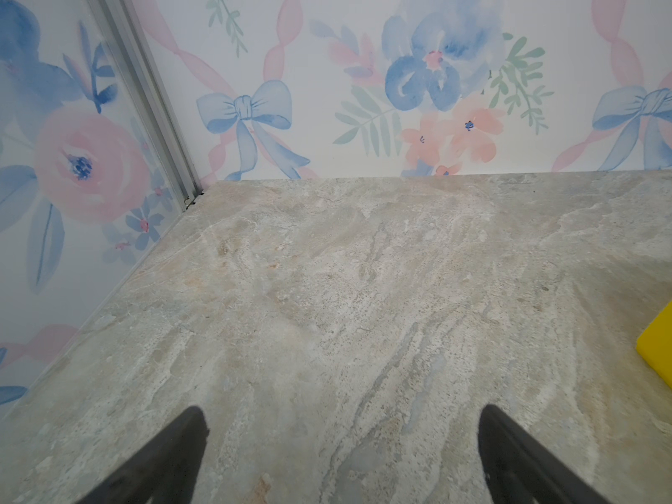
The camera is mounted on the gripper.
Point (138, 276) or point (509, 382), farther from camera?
Of point (138, 276) and point (509, 382), the camera is farther from point (138, 276).

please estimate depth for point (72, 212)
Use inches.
From the lens, point (72, 212) is about 12.7 inches away.

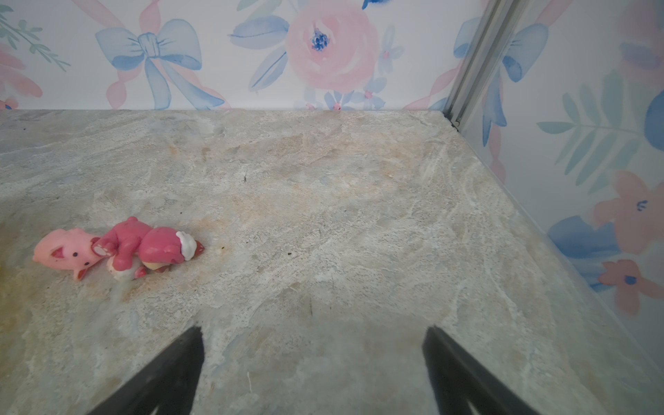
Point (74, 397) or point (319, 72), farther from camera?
Of point (74, 397) and point (319, 72), the camera is farther from point (319, 72).

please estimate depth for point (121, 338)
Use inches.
From the lens, point (121, 338) is about 6.7 inches away.

